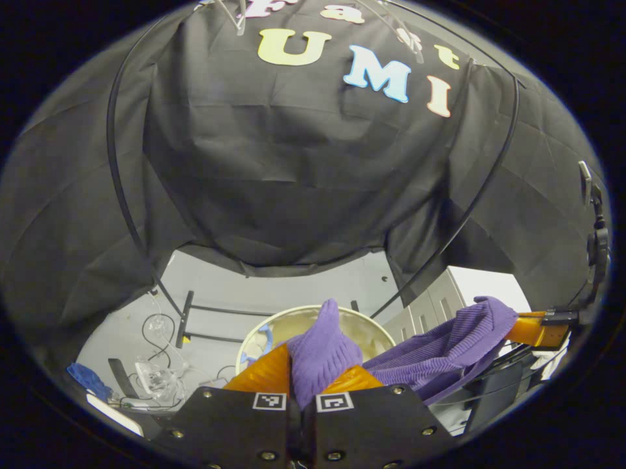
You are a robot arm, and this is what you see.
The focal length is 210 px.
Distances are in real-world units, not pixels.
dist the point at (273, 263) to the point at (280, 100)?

Approximately 87.6 cm.

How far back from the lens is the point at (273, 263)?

About 105.4 cm from the camera.

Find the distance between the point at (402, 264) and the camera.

Its depth is about 128.7 cm.

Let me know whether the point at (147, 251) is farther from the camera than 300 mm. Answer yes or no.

Yes

